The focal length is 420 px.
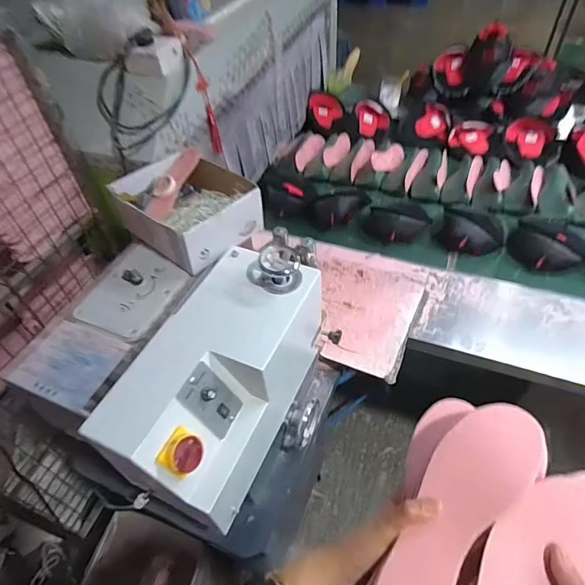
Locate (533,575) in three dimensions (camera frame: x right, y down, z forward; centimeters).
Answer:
(20.2, 23.7, 34.9)

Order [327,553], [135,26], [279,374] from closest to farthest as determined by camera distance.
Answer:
[327,553]
[279,374]
[135,26]

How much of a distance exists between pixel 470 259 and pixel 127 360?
90.5 cm

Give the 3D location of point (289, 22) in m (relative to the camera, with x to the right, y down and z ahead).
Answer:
(-0.009, -0.824, 1.276)

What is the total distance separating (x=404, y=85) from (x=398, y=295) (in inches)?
43.33

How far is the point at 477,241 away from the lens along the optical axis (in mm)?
1082

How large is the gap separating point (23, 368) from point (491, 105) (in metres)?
1.66

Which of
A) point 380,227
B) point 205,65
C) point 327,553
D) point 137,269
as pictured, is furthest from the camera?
point 380,227

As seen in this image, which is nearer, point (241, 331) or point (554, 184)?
point (241, 331)

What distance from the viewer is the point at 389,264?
108.4 centimetres

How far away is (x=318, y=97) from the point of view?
1636 mm

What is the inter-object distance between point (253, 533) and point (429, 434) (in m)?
0.42

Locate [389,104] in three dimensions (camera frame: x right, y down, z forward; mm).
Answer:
(384, -750, 1660)

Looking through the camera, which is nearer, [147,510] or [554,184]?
[147,510]

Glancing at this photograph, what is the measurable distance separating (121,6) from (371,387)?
4.378ft

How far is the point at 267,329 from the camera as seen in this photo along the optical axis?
65.9 centimetres

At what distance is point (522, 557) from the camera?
35.3 centimetres

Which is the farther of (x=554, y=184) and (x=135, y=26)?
(x=554, y=184)

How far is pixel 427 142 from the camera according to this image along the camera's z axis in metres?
1.40

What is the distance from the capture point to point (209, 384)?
0.59m

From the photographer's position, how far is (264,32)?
113.5 centimetres

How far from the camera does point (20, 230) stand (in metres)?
0.81

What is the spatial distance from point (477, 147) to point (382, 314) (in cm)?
87.1
